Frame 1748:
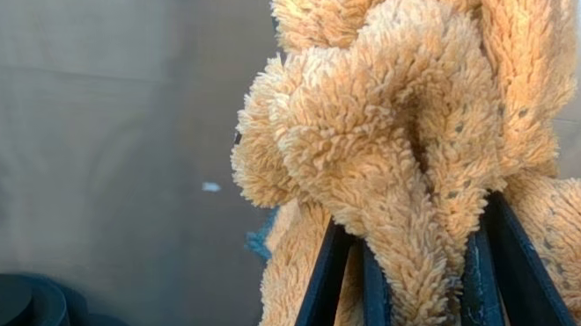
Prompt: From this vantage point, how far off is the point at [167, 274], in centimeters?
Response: Measured from the camera, the point at [167, 274] is 51.9 cm away.

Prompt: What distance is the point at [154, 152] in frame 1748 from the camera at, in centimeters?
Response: The z-distance from the camera to the point at [154, 152] in frame 1748 is 48.0 cm.

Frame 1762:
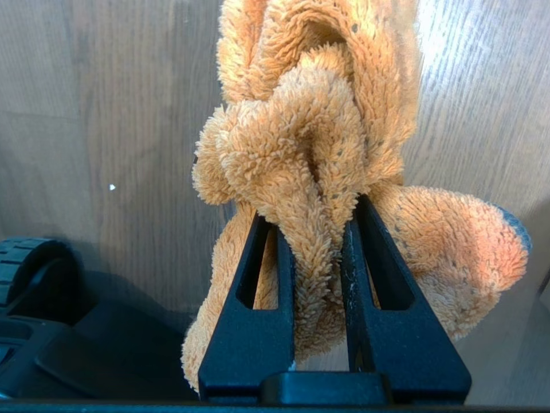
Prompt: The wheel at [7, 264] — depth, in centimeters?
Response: From the lens, the wheel at [7, 264] is about 41.2 cm away.

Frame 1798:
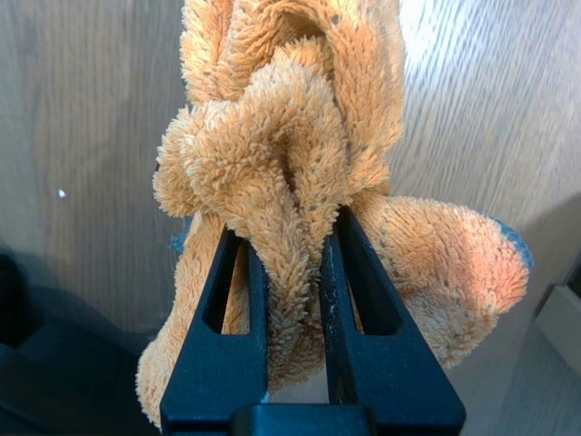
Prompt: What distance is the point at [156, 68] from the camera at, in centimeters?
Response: In this image, the depth of the point at [156, 68] is roughly 39.4 cm.

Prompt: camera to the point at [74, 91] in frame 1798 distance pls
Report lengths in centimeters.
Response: The range from the camera to the point at [74, 91] in frame 1798 is 39.9 cm.

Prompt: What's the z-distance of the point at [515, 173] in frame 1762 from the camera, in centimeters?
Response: The photo places the point at [515, 173] in frame 1762 at a depth of 41.9 cm.

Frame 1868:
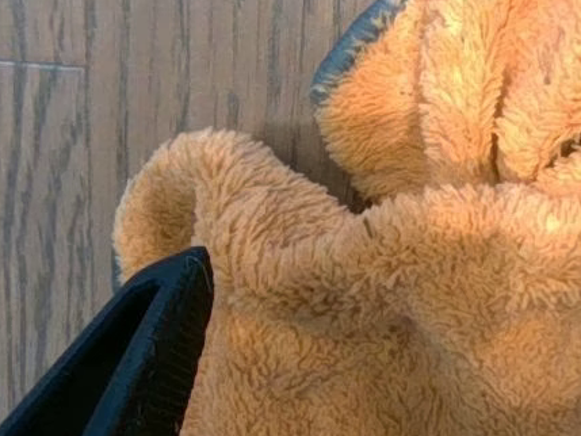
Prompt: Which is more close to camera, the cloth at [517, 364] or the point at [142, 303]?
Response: Between the cloth at [517, 364] and the point at [142, 303], the one that comes first in depth is the point at [142, 303].

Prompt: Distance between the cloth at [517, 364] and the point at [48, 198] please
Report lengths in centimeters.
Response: A string stretched from the cloth at [517, 364] to the point at [48, 198] would measure 11.4 cm.

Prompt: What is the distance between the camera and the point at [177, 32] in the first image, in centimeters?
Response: The point at [177, 32] in the first image appears at a camera distance of 44.2 cm.

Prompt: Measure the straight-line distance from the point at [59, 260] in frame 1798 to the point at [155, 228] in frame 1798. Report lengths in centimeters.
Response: A straight line from the point at [59, 260] in frame 1798 to the point at [155, 228] in frame 1798 would be 13.4 cm long.

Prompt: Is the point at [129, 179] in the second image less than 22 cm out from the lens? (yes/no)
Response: No

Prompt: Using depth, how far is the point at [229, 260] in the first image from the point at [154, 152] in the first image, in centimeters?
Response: In the real scene, the point at [229, 260] in the first image and the point at [154, 152] in the first image are separated by 11.2 cm, point to point.

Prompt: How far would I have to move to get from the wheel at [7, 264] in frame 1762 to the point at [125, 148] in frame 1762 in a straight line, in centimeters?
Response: The distance of the wheel at [7, 264] in frame 1762 from the point at [125, 148] in frame 1762 is about 18.4 cm.

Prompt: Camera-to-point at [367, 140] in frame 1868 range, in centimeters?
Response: The point at [367, 140] in frame 1868 lies at roughly 18.9 cm from the camera.

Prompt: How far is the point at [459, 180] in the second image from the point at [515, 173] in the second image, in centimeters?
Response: A straight line from the point at [459, 180] in the second image to the point at [515, 173] in the second image would be 6.2 cm long.

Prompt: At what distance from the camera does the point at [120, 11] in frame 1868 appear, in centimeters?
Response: The camera is separated from the point at [120, 11] in frame 1868 by 20.1 cm.

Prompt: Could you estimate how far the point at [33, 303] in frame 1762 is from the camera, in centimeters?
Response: Looking through the camera, the point at [33, 303] in frame 1762 is about 42.5 cm away.

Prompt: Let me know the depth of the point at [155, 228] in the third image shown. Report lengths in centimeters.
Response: The point at [155, 228] in the third image shown has a depth from the camera of 46.9 cm.

